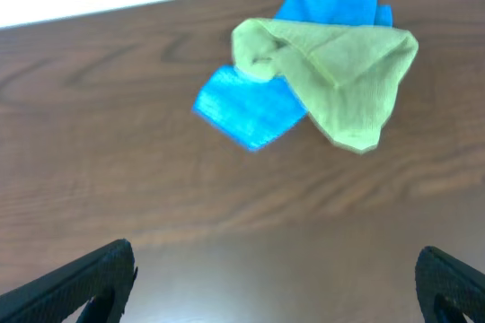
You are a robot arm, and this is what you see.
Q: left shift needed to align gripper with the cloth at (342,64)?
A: No.
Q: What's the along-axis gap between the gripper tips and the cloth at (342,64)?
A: 289 mm.
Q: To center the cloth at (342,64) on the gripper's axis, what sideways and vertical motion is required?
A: Right 80 mm; up 32 mm.
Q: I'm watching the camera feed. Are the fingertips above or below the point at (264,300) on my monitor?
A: Above.
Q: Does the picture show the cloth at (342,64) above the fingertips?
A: Yes.
